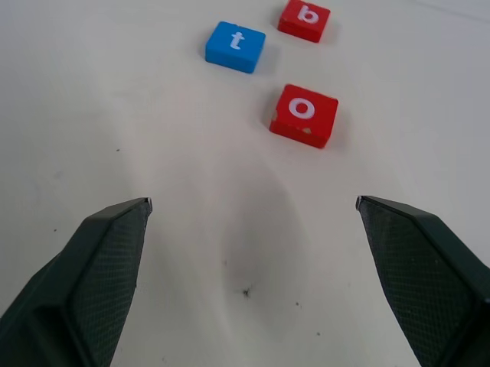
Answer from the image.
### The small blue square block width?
3.3 centimetres

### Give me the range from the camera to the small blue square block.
18.5 centimetres

